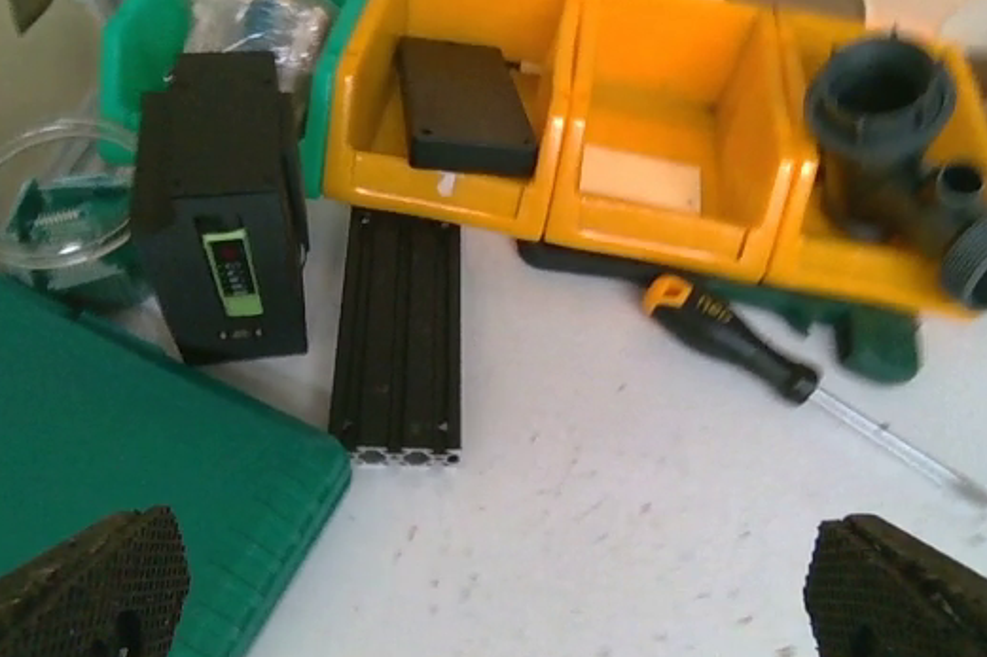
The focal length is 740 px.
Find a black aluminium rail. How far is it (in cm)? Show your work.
Location: (404, 336)
Edge pixels: (338, 336), (459, 336)
Apparent size = 459 − 338 = 121 px
True size ≈ 5.8 cm
Depth = focal length × true size ÷ apparent size = 740 × 5.8 ÷ 121 = 35.5 cm
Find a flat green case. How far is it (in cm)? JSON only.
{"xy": [33, 421], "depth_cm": 28.4}
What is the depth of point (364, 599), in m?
0.306
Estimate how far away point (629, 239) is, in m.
0.389
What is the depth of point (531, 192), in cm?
38.3
